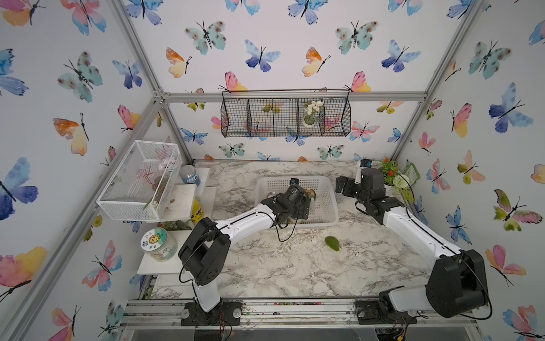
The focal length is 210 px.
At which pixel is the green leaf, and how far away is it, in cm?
(333, 243), 91.1 cm
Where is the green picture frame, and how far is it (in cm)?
(412, 171), 110.4 cm
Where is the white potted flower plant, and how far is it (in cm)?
(393, 179), 96.2 cm
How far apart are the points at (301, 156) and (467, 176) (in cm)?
73.7
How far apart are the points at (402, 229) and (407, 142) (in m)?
0.76
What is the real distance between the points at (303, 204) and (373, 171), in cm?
27.1
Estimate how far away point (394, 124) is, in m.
1.08
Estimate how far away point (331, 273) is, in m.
0.84
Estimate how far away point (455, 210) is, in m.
0.83
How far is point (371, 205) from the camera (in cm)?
63.3
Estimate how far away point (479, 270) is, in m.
0.43
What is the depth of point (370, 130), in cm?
110.9
